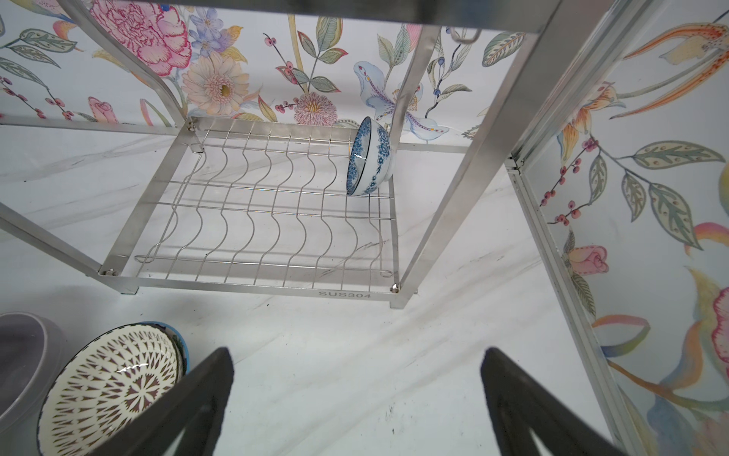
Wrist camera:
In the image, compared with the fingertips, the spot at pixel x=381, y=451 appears lower.
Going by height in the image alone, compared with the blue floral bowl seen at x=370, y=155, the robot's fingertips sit lower.
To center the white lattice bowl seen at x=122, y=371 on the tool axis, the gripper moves 26.0 cm to the left and 18.9 cm down.
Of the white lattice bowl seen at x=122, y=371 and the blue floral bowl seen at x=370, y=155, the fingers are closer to the blue floral bowl.
